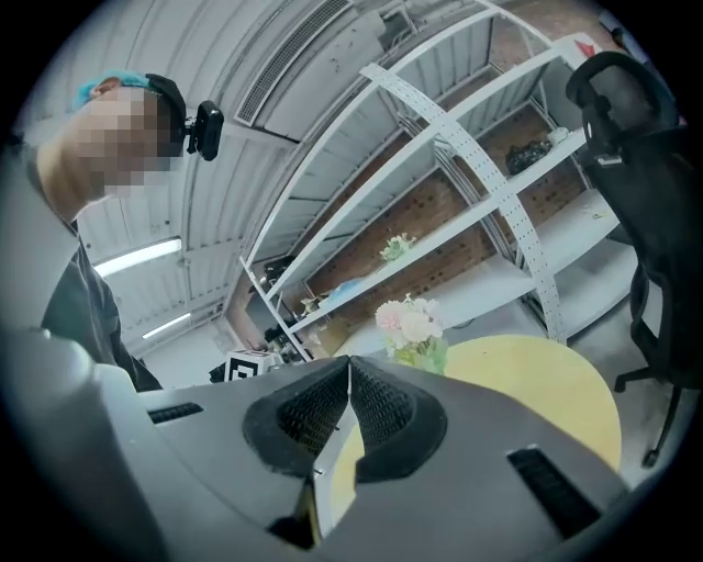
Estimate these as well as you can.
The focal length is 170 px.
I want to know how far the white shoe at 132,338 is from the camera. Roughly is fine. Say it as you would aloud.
Not visible.

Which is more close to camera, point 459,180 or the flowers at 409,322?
The flowers at 409,322.

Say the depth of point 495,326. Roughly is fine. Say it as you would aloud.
One hundred centimetres.

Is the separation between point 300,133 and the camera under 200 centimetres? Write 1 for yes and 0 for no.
1

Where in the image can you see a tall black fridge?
Not in this picture.

